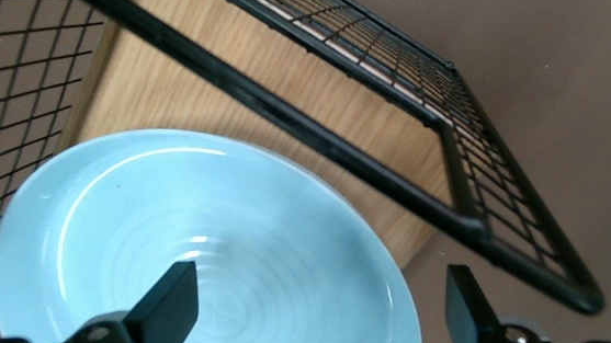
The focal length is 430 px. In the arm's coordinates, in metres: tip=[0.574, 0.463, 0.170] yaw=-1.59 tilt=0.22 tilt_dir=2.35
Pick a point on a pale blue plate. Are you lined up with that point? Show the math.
Pale blue plate: at (305, 300)
Going straight down, the gripper lands at: (329, 264)
Offset right in the image ≈ -0.012 m
Offset up in the image ≈ -0.020 m
Image right, in the arm's axes = (cos(yaw), sin(yaw)) = (cos(-1.59), sin(-1.59)) = (-0.019, -1.000)
Image up, in the arm's axes = (-sin(yaw), cos(yaw)) = (1.000, -0.019)
Move = offset right · image right + offset up · image up = -0.012 · (-0.019, -1.000) + (-0.020) · (1.000, -0.019) = (-0.020, 0.012) m
Goal = tip + move = (0.574, 0.463) + (-0.020, 0.012) = (0.554, 0.475) m
Length of the move = √((-0.020)² + 0.012²) = 0.023 m
Lined up (within 0.02 m)? 0.023 ≥ 0.02, so no
